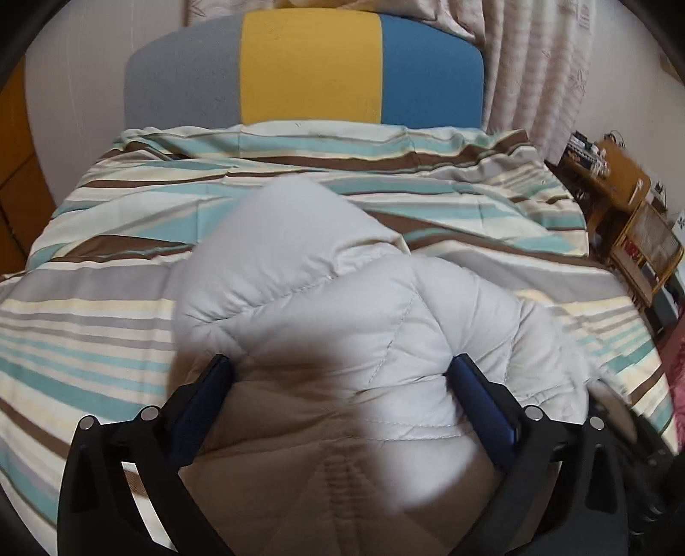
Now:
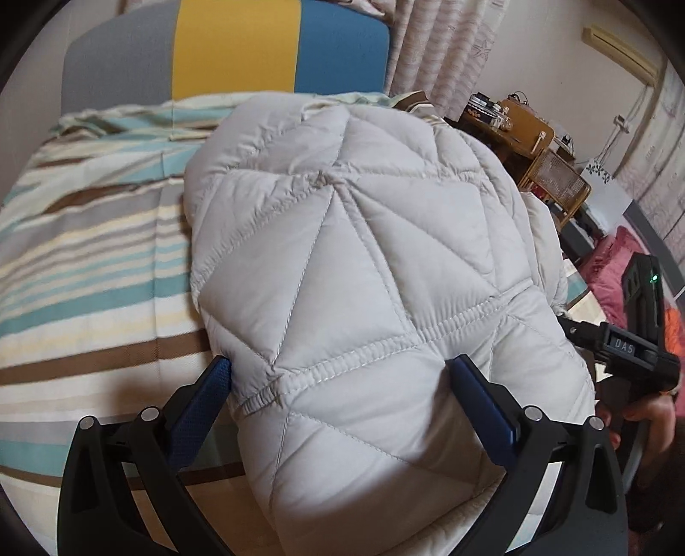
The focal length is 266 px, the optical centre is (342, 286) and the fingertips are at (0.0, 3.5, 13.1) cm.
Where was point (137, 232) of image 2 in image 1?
[135, 328]
